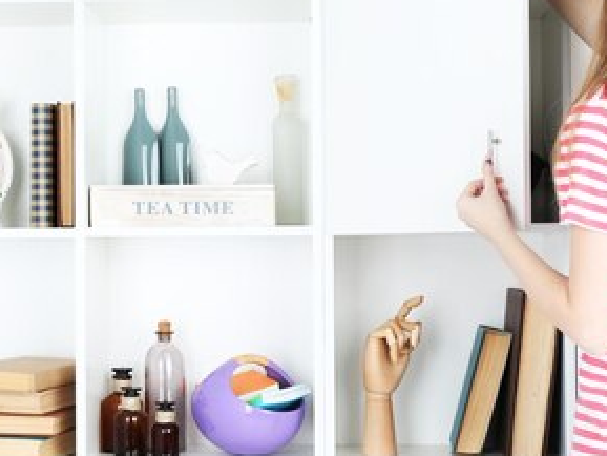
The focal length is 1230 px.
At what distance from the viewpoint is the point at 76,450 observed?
2.36 m

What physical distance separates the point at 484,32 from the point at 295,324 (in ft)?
2.48

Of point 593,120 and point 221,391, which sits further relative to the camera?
point 221,391

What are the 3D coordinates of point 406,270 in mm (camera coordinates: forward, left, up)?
(2620, -219, -90)

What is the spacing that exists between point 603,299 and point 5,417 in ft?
4.17

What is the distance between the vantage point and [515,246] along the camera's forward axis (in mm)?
1841

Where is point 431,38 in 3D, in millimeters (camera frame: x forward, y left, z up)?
(2289, -238, 352)

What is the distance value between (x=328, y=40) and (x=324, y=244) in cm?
38

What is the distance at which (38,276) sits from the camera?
264cm

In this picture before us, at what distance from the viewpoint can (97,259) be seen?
250 cm

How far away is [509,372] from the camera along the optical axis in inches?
94.3

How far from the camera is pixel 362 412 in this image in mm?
2613

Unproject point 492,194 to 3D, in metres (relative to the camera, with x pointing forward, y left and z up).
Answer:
(2.05, -0.32, 0.06)

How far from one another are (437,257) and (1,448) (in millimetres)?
978

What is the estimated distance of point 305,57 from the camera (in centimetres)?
264

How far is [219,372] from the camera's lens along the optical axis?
243 cm

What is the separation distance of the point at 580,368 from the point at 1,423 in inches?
46.7

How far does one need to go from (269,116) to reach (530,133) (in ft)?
1.81

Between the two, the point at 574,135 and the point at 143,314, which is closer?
the point at 574,135

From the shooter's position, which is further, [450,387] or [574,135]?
[450,387]

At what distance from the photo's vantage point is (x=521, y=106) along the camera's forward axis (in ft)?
7.47
